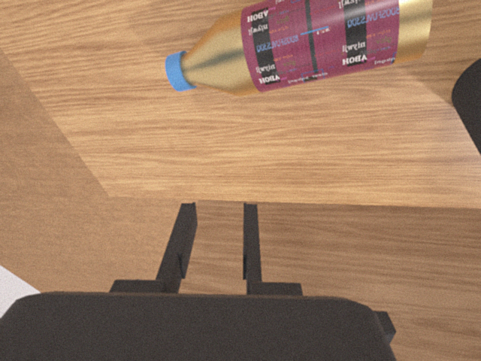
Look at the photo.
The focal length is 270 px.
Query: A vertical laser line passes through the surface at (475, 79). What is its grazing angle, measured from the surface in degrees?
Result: Roughly 3 degrees.
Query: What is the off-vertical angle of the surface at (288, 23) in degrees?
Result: Roughly 53 degrees.
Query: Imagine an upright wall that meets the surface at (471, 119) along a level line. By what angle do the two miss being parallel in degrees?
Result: Roughly 3 degrees.
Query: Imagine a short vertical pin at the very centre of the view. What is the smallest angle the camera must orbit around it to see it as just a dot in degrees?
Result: Roughly 46 degrees.
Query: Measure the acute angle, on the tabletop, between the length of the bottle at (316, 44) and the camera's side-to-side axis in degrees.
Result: Roughly 18 degrees.
